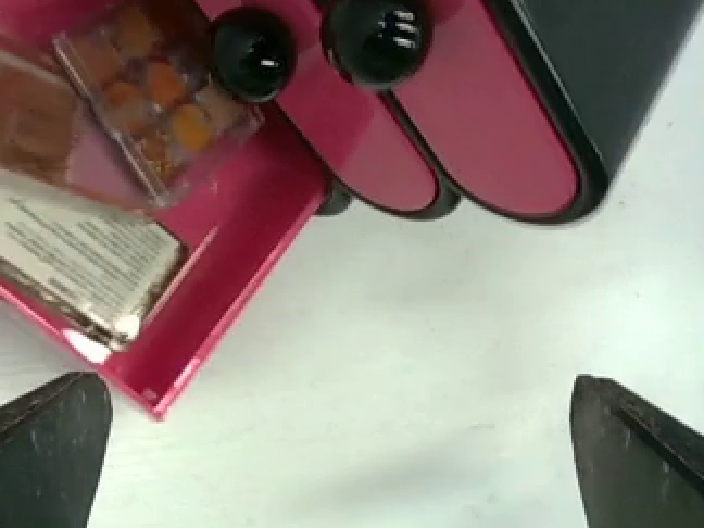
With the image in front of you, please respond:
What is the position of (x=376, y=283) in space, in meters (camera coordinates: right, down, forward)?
(0.013, 0.011, 0.454)

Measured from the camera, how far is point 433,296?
485mm

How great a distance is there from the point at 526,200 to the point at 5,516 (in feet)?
0.692

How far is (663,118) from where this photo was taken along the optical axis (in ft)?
2.149

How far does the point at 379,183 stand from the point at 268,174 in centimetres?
6.9

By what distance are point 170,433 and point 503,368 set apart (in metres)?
0.238

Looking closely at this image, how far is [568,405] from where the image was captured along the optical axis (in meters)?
0.586

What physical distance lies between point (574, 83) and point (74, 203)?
180 millimetres

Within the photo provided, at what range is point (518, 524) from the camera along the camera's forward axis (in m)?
0.554

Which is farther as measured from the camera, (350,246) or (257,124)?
(350,246)

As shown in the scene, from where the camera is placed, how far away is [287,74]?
0.906ft

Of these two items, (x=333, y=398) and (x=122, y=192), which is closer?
(x=122, y=192)

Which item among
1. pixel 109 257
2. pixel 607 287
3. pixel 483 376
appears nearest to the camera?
pixel 109 257

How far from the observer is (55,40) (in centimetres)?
29.7

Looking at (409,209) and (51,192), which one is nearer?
(51,192)

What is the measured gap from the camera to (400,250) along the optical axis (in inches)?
18.28

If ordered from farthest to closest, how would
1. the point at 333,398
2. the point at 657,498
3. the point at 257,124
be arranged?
the point at 333,398, the point at 257,124, the point at 657,498

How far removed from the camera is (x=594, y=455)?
0.134 m

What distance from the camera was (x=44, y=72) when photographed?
0.971 feet

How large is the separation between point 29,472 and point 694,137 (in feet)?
2.203

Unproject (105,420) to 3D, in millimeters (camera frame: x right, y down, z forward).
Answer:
(-44, 28, 153)

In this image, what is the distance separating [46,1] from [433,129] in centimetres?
15.2

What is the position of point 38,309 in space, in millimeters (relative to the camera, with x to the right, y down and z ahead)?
(-114, 17, 310)
